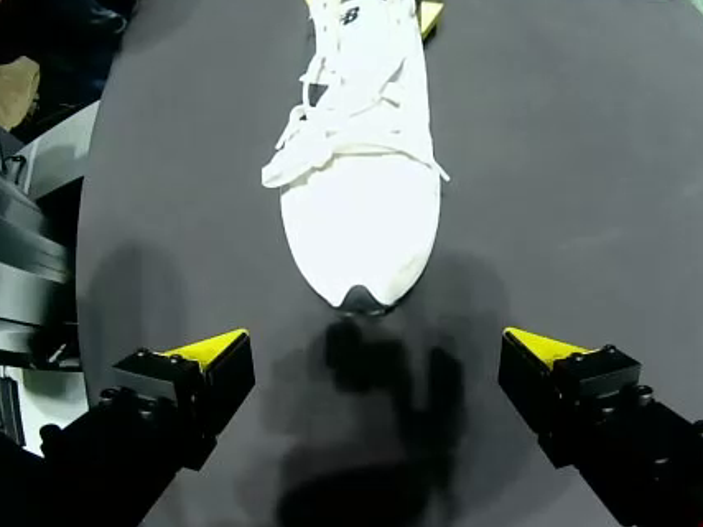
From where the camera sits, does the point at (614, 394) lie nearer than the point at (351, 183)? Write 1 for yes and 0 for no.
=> 1
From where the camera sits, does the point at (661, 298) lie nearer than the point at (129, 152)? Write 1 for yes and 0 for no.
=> 1
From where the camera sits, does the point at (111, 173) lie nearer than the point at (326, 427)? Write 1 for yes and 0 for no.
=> 0
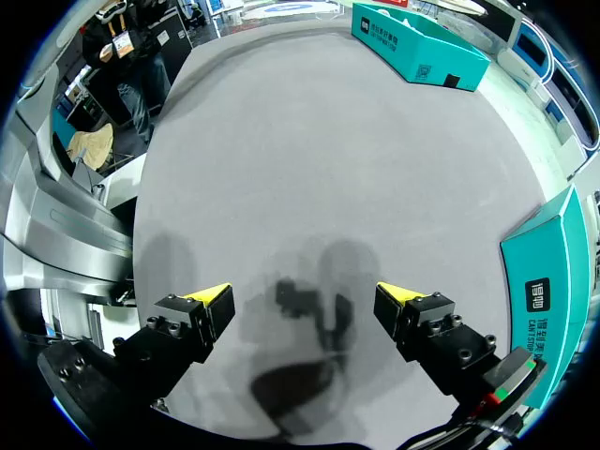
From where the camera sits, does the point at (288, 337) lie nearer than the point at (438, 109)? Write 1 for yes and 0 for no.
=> 1
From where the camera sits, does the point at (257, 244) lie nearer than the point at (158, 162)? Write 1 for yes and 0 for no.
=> 1
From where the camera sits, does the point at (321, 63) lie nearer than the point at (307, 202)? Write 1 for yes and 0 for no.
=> 0
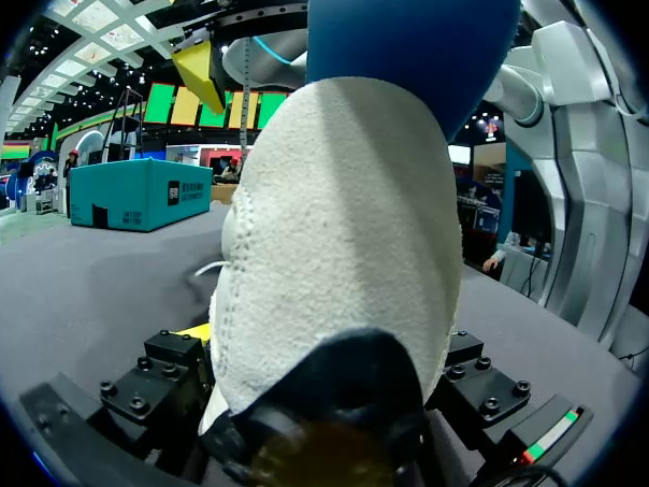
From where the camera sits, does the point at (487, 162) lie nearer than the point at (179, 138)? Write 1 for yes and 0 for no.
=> 1
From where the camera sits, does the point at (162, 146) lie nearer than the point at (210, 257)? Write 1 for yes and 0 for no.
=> 0
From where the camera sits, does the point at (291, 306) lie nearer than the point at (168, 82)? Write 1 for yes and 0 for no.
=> 1
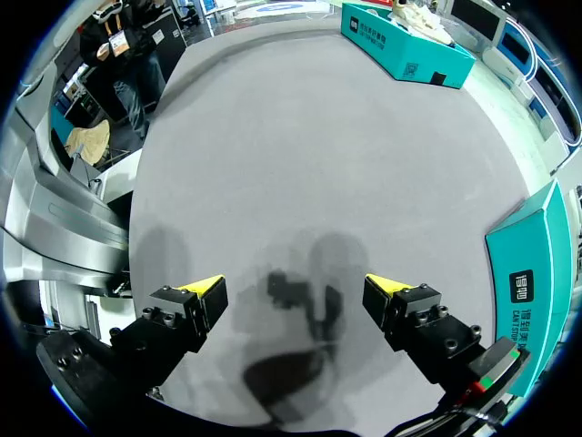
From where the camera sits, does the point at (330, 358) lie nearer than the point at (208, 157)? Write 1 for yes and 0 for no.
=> 1
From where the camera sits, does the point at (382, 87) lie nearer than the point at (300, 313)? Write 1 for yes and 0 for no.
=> 0
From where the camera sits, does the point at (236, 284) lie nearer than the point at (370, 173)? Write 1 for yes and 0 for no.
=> 1
